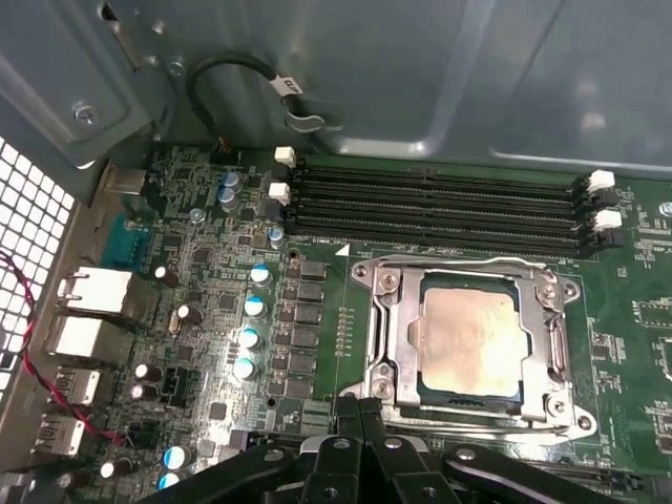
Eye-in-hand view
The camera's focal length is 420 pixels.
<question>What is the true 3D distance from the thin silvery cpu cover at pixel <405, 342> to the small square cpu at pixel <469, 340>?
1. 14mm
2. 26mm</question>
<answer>2. 26mm</answer>
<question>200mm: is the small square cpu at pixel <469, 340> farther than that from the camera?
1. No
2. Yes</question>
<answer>1. No</answer>
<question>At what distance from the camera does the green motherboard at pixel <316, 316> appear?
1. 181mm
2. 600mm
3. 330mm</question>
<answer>1. 181mm</answer>
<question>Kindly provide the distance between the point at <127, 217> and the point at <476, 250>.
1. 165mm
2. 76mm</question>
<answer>1. 165mm</answer>
